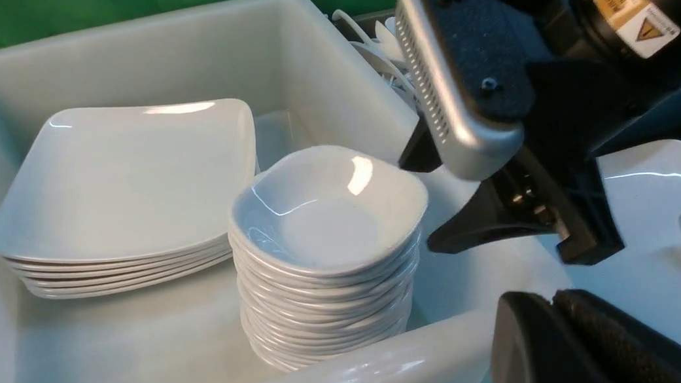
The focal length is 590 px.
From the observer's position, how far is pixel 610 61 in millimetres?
235

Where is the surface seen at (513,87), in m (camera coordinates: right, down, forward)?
(0.056, -0.034, 0.195)

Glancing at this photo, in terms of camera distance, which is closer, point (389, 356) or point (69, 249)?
point (389, 356)

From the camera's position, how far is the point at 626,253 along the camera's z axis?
0.558 metres

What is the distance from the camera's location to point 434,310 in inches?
19.54

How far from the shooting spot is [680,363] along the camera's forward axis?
8.9 cm

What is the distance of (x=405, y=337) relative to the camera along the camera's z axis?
0.326 metres

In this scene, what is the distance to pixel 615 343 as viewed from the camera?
97 millimetres

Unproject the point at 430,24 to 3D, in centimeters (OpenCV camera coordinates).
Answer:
(3.2, -6.0, 21.3)

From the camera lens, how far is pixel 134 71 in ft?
2.189

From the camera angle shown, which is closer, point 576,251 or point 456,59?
point 456,59

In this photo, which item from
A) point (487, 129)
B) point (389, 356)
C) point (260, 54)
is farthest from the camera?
point (260, 54)

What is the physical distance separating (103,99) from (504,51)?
0.576 metres

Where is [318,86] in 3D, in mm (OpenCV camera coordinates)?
(-24, -117, 660)

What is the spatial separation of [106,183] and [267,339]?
0.267 meters

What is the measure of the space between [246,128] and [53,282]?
0.242m

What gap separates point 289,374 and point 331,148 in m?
0.193

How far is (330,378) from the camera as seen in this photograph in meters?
0.310

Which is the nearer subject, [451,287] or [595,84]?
[595,84]

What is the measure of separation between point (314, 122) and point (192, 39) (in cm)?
17.0

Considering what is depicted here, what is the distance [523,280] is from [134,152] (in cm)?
42.4

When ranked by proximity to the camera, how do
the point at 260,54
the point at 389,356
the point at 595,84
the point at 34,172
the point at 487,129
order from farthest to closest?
the point at 260,54
the point at 34,172
the point at 389,356
the point at 595,84
the point at 487,129

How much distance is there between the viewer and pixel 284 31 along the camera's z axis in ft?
2.287
